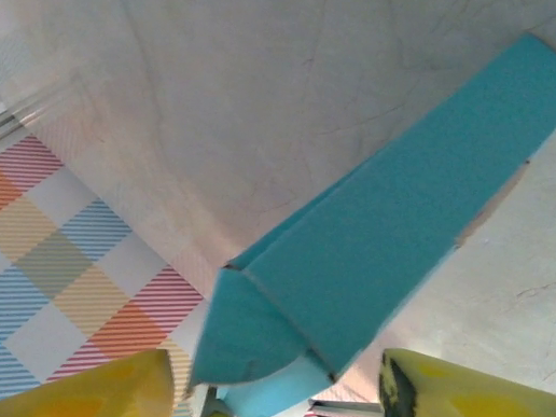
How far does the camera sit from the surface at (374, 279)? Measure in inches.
3.8

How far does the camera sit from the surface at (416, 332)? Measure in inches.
12.6

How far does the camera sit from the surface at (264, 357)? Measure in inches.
3.7

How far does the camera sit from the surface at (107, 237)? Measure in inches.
28.7

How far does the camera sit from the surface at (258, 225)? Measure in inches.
14.7

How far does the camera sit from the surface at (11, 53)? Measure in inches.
19.5

